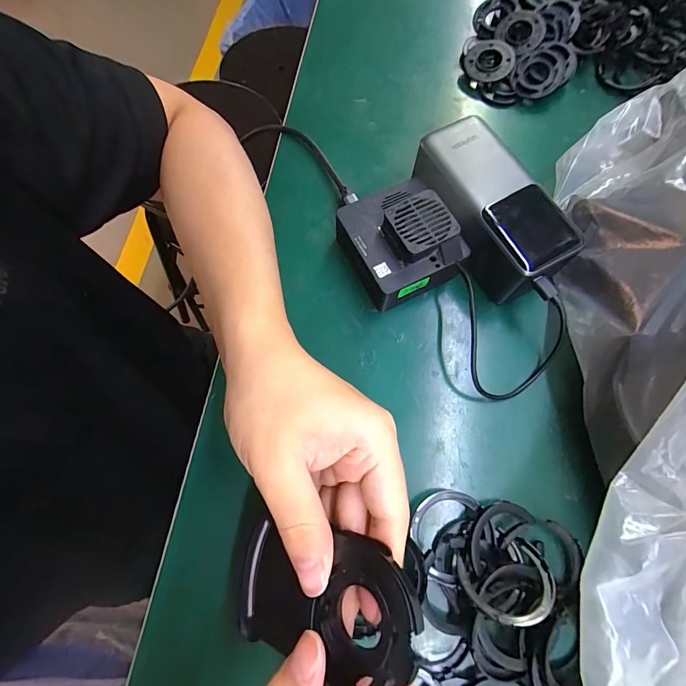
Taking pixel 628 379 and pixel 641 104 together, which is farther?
pixel 641 104

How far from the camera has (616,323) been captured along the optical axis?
22.4cm

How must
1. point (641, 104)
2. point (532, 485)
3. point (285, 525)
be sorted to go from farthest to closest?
point (641, 104) → point (532, 485) → point (285, 525)

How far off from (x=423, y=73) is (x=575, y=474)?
392mm

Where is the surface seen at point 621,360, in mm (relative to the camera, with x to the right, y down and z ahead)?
(166, 10, 217)

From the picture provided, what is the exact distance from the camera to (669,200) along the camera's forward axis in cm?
22.1

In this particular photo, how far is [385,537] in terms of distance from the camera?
0.154 meters

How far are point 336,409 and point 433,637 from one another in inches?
6.50

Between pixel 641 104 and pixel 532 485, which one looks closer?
pixel 532 485

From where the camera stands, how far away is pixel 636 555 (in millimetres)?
149

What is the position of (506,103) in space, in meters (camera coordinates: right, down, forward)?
(0.156, -0.228, 0.348)

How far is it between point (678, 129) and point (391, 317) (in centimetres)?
23.7

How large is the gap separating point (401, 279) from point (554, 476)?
166 mm

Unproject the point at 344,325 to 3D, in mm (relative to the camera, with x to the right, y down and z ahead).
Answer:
(1, -13, 277)

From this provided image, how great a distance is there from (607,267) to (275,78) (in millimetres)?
1061

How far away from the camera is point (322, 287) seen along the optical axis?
0.288 m

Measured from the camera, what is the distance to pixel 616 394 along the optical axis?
0.723ft

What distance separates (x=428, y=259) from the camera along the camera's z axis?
0.257m

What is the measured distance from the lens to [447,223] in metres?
0.247

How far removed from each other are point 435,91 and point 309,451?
38.0 centimetres

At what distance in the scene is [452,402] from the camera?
0.256 meters

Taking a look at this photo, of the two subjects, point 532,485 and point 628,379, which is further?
point 532,485

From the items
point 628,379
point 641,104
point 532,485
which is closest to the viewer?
point 628,379
